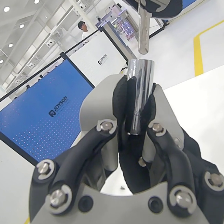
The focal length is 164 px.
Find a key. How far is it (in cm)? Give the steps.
Location: (143, 32)
Opposite edges: (144, 54), (144, 9)
Size in pixels = 54 - 9 = 45 px
True size: about 3.0 cm
Depth = focal length * true size / size in pixels = 164 * 3.0 / 45 = 10.9 cm
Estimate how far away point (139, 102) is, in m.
0.11
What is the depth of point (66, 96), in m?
2.52
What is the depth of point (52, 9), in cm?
592.4
